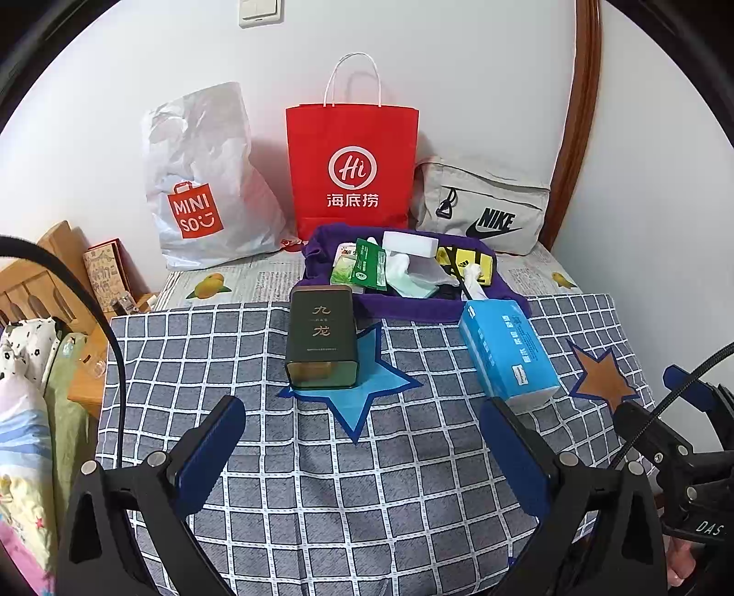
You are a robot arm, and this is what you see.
(1) If you measured straight from the point at [219, 105] to the point at [372, 311] with a ruler, what would you get in millimeters?
Solution: 390 millimeters
(2) How far are the point at [327, 370] and the point at [525, 531] from each other in millimeters?
Solution: 295 millimeters
(3) The point at [372, 311] nearer to the lens than the point at [525, 531]? Reply YES or NO.
Solution: NO
